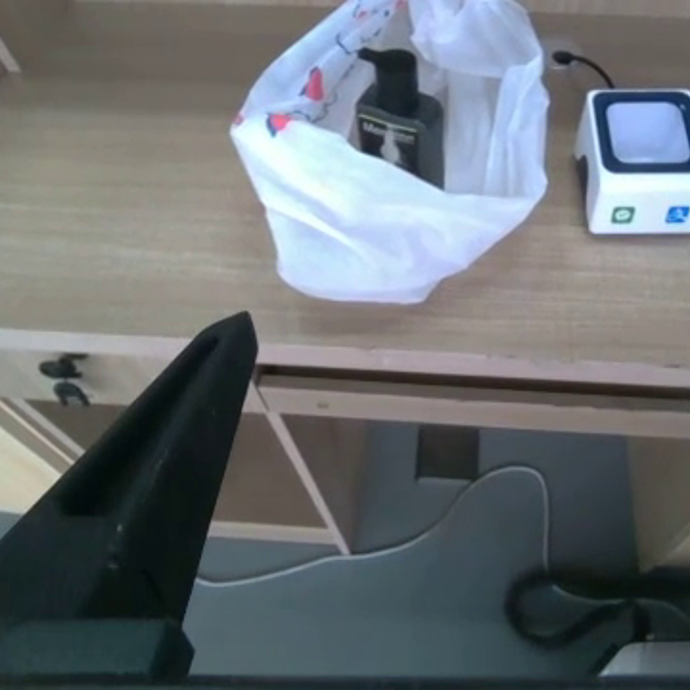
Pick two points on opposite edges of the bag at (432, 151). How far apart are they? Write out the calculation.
Real span ≈ 23.7 cm
Endpoints: (238, 151), (543, 151)
Apparent span = 543 − 238 = 305 px
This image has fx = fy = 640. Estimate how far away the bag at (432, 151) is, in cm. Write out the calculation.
Depth = focal length × real span ÷ apparent span = 640 × 23.7 ÷ 305 = 49.7 cm
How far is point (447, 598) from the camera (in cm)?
106.4
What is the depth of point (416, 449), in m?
1.216
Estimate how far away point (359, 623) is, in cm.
104.7
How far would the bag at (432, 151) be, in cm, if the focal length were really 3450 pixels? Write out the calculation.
Depth = focal length × real span ÷ apparent span = 3450 × 23.7 ÷ 305 = 268.1 cm
